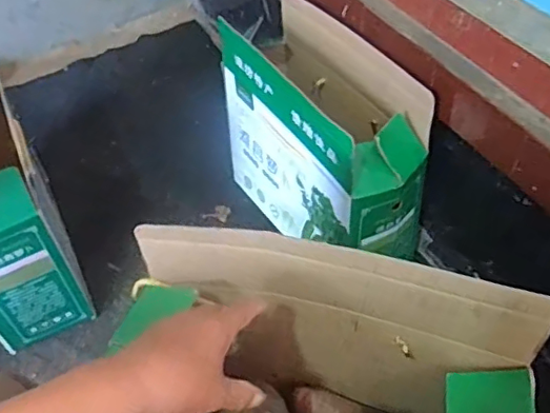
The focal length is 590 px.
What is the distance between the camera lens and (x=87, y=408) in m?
0.341

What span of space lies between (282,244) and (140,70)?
2.979 ft

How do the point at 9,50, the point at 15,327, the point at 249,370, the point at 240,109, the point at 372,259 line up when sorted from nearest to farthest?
the point at 372,259 < the point at 249,370 < the point at 15,327 < the point at 240,109 < the point at 9,50

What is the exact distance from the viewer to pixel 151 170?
1153mm

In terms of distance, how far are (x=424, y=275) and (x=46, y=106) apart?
1.012m

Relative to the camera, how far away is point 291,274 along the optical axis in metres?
0.520

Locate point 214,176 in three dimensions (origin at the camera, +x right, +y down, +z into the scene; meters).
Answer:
(-0.113, -0.055, 1.092)

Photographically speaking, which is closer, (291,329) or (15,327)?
(291,329)

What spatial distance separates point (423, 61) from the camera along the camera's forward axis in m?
0.739

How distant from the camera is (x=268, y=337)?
61.4 cm

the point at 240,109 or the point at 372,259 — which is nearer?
the point at 372,259

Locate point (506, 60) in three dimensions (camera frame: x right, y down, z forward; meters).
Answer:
(0.251, -0.158, 0.643)

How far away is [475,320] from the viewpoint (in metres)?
0.483

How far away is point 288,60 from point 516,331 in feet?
2.122

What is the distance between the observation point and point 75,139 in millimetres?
1198

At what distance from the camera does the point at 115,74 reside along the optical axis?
129.1 centimetres

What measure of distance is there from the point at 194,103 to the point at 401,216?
573 mm

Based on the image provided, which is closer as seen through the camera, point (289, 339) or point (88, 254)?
point (289, 339)

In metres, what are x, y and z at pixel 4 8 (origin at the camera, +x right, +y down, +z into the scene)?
(-0.570, -0.415, 1.230)

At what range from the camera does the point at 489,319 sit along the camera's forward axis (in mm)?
475

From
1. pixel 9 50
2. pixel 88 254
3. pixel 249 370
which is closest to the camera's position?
pixel 249 370

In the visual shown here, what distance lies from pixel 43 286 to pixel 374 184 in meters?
0.477

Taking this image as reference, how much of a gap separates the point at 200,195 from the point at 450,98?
1.699 ft
